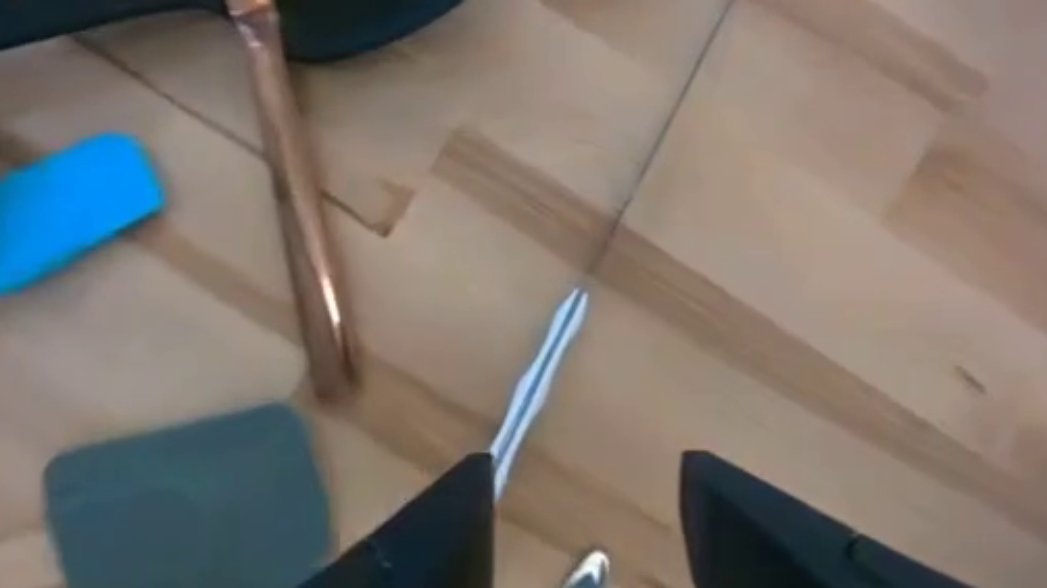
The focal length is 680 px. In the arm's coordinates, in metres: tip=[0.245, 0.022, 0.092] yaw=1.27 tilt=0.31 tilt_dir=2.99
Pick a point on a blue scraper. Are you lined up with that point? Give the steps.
Blue scraper: at (61, 209)
Going straight down, the gripper lands at: (585, 414)
Gap right in the picture ≈ -0.162 m
Gap up in the picture ≈ 0.062 m
Picture right, in the arm's axes = (cos(yaw), sin(yaw)) = (cos(1.27), sin(1.27)) = (0.296, 0.955)
Picture up, in the arm's axes = (-sin(yaw), cos(yaw)) = (-0.955, 0.296)
Move = gap right * picture right + gap up * picture up = -0.162 * (0.296, 0.955) + 0.062 * (-0.955, 0.296) = (-0.107, -0.136) m
New position = tip + move = (0.245, 0.022) + (-0.107, -0.136) = (0.138, -0.114) m
Distance to move = sqrt((-0.107)^2 + (-0.136)^2) = 0.173 m
Lined up (within 0.02 m)? 0.173 >= 0.02, so no
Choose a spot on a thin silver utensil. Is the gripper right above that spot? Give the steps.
Thin silver utensil: at (537, 397)
Going straight down, the gripper lands at: (585, 414)
Gap right in the picture ≈ -0.015 m
Gap up in the picture ≈ 0.005 m
Picture right, in the arm's axes = (cos(yaw), sin(yaw)) = (cos(1.27), sin(1.27)) = (0.296, 0.955)
Picture up, in the arm's axes = (-sin(yaw), cos(yaw)) = (-0.955, 0.296)
Move = gap right * picture right + gap up * picture up = -0.015 * (0.296, 0.955) + 0.005 * (-0.955, 0.296) = (-0.009, -0.013) m
New position = tip + move = (0.245, 0.022) + (-0.009, -0.013) = (0.236, 0.009) m
Distance to move = sqrt((-0.009)^2 + (-0.013)^2) = 0.016 m
Lined up (within 0.02 m)? 0.016 < 0.02, so yes
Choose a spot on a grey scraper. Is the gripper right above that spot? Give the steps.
Grey scraper: at (186, 511)
Going straight down, the gripper lands at: (585, 414)
Gap right in the picture ≈ -0.121 m
Gap up in the picture ≈ -0.030 m
Picture right, in the arm's axes = (cos(yaw), sin(yaw)) = (cos(1.27), sin(1.27)) = (0.296, 0.955)
Picture up, in the arm's axes = (-sin(yaw), cos(yaw)) = (-0.955, 0.296)
Move = gap right * picture right + gap up * picture up = -0.121 * (0.296, 0.955) + (-0.030) * (-0.955, 0.296) = (-0.007, -0.124) m
New position = tip + move = (0.245, 0.022) + (-0.007, -0.124) = (0.238, -0.102) m
Distance to move = sqrt((-0.007)^2 + (-0.124)^2) = 0.124 m
Lined up (within 0.02 m)? 0.124 >= 0.02, so no
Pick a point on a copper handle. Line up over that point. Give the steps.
Copper handle: at (290, 230)
Going straight down, the gripper lands at: (585, 414)
Gap right in the picture ≈ -0.092 m
Gap up in the picture ≈ 0.056 m
Picture right, in the arm's axes = (cos(yaw), sin(yaw)) = (cos(1.27), sin(1.27)) = (0.296, 0.955)
Picture up, in the arm's axes = (-sin(yaw), cos(yaw)) = (-0.955, 0.296)
Move = gap right * picture right + gap up * picture up = -0.092 * (0.296, 0.955) + 0.056 * (-0.955, 0.296) = (-0.081, -0.071) m
New position = tip + move = (0.245, 0.022) + (-0.081, -0.071) = (0.164, -0.049) m
Distance to move = sqrt((-0.081)^2 + (-0.071)^2) = 0.108 m
Lined up before the move (within 0.02 m)? 0.108 >= 0.02, so no
